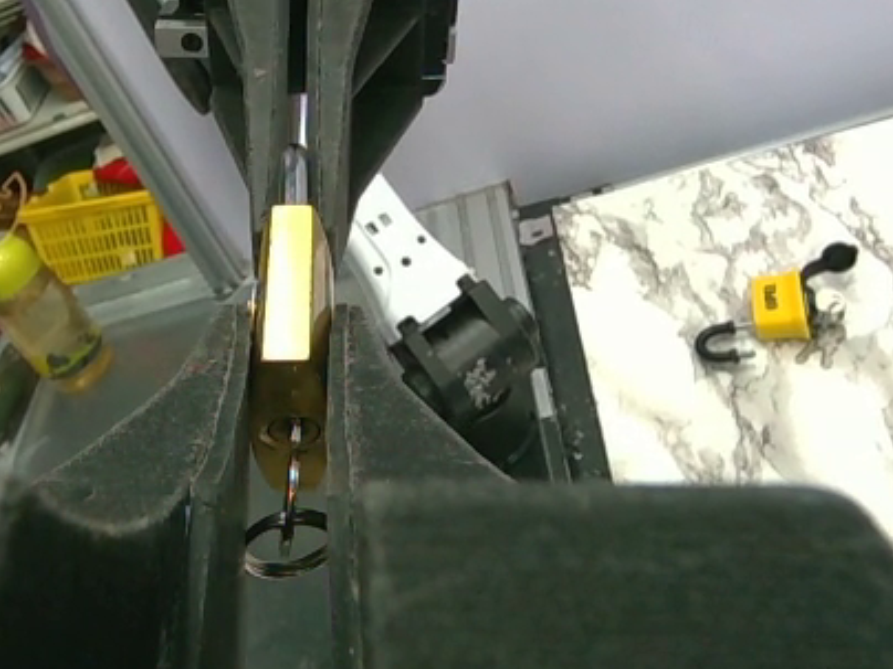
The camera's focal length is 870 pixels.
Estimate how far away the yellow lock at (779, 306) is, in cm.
61.2
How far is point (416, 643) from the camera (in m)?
0.031
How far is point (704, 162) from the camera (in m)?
0.776
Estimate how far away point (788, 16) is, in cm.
72.6
